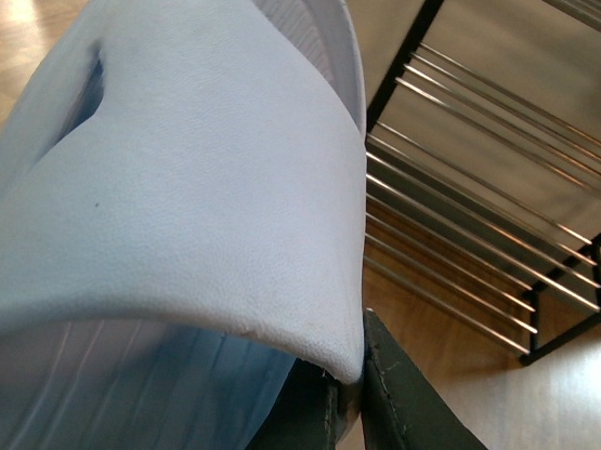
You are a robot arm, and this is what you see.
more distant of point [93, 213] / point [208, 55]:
point [208, 55]
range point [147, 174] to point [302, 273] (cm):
2.9
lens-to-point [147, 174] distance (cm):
6.5
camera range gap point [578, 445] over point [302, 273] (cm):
61.1
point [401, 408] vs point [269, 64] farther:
point [269, 64]
